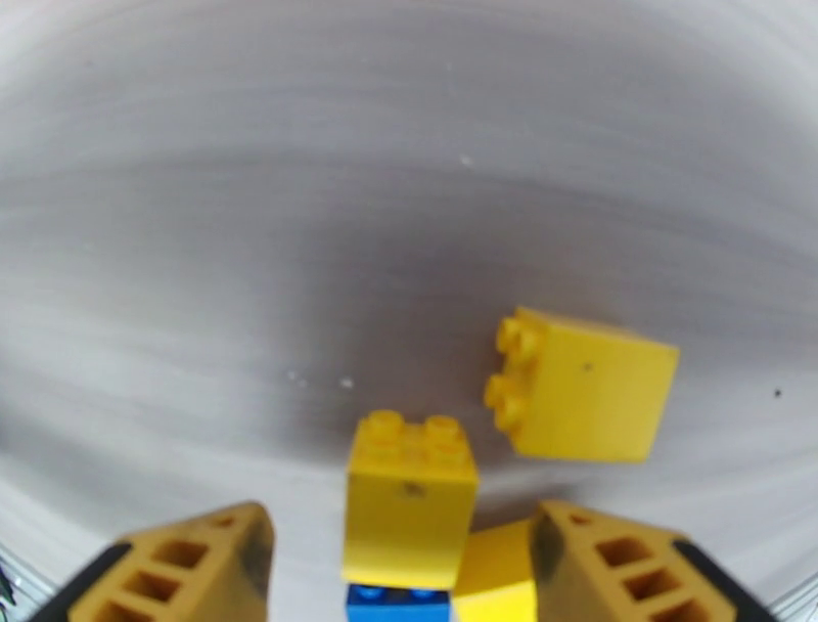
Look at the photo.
To get the tool pointing straight at the blue brick located at <400, 605>, which way do I go and by how much?
=> 0.4cm left, 3.7cm down
Determine the vertical component, in the gripper camera image, of the upright yellow brick located at <409, 501>'s offset from the gripper's pointing line.
=> 0.2cm up
Quick check: fingertips to the upright yellow brick located at <409, 501>, along the approach axis, how far?
=> 0.6cm
